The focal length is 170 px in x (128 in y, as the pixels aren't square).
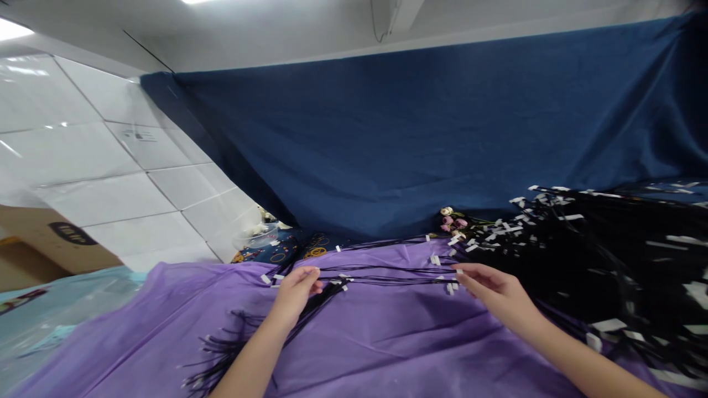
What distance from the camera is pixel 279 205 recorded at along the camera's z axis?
0.609 metres

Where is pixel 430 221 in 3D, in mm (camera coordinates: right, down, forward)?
(213, 97, 533)

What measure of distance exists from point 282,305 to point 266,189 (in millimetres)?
434

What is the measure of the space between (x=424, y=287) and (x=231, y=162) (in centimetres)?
66.8

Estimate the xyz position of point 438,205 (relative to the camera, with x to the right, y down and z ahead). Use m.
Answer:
(0.238, 0.034, 0.537)

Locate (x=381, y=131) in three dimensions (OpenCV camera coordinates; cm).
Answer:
(6.1, -25.6, 51.0)

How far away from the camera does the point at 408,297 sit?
338 millimetres

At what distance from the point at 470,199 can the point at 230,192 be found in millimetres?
822

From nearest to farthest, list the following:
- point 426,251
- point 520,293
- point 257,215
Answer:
point 520,293 → point 426,251 → point 257,215

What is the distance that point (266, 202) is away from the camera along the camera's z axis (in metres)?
0.601

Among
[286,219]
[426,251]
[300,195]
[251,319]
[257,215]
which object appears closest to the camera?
[251,319]

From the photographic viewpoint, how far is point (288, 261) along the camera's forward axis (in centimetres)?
51.1

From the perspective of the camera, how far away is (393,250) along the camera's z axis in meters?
0.481

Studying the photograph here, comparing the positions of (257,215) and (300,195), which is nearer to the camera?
(300,195)

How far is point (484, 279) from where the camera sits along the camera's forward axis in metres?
0.277

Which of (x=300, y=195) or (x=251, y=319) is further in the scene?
(x=300, y=195)

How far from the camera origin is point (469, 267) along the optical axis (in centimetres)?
28.7

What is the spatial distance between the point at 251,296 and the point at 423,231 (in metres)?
0.489

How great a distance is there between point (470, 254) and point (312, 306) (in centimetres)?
38.5

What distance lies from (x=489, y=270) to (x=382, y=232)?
0.948ft

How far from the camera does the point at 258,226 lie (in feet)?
2.393

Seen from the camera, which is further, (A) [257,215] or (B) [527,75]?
(A) [257,215]

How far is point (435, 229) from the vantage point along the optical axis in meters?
0.538
